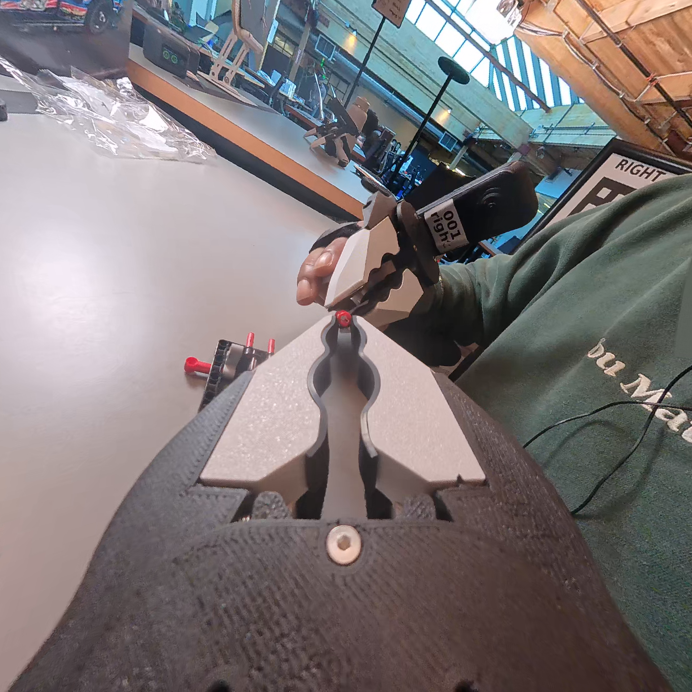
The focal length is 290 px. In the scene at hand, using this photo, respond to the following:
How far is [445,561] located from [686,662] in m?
0.194

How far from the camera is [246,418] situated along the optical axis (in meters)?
0.079

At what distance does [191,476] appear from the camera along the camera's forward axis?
65mm

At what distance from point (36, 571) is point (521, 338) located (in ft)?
1.135

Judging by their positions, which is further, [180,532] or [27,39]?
[27,39]

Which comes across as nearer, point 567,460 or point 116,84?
point 567,460

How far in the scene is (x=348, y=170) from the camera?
1.087 meters

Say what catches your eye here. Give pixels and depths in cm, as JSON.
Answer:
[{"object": "small red lego pin", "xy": [342, 318], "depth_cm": 13.7}]

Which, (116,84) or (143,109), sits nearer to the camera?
(143,109)

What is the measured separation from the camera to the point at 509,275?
1.189 ft

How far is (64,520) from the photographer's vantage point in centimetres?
11.7

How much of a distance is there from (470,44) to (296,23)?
2.791 m

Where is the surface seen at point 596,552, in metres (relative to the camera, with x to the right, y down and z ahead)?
(0.145, 0.120, 0.168)

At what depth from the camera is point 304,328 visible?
302 millimetres

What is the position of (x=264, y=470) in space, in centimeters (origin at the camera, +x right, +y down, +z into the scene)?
(-1.8, 2.8, 6.6)

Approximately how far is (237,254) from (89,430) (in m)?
0.249

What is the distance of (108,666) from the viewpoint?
3.8 cm

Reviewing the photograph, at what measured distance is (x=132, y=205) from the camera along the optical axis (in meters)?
0.307
